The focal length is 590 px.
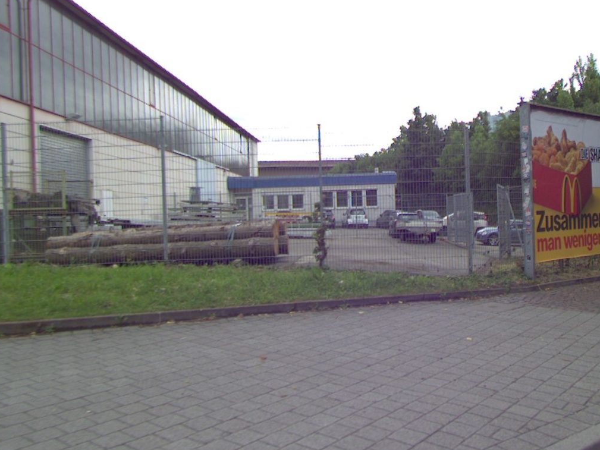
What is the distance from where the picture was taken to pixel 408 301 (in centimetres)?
812

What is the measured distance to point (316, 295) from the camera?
802cm

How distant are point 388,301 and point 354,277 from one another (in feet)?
2.20

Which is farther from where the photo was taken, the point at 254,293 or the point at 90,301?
the point at 254,293

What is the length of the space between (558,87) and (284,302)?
138 ft

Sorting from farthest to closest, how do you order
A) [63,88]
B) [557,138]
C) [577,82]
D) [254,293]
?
[577,82] > [63,88] > [557,138] > [254,293]

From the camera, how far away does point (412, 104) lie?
219ft

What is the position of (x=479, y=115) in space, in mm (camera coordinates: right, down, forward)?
(18976, -11124, 60540)

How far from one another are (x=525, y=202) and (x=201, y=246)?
18.3ft

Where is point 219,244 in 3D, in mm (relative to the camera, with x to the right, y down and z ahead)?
(-1334, 309, 10096)

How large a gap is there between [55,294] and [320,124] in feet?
14.7

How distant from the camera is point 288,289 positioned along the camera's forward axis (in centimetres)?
808

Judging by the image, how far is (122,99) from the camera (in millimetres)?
28171

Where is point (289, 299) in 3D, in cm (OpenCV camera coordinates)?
(-11, 93, 779)

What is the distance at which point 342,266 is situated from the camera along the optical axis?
9.49m

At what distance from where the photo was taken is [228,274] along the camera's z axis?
8696 mm

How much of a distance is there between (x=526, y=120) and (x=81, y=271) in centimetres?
738

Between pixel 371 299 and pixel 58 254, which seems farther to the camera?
pixel 58 254

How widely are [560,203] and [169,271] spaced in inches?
265

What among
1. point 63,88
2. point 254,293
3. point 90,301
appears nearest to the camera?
point 90,301

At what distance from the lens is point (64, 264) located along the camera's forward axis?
11.1 metres

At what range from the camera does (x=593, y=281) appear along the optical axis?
10.1m

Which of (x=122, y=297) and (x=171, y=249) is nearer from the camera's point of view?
(x=122, y=297)
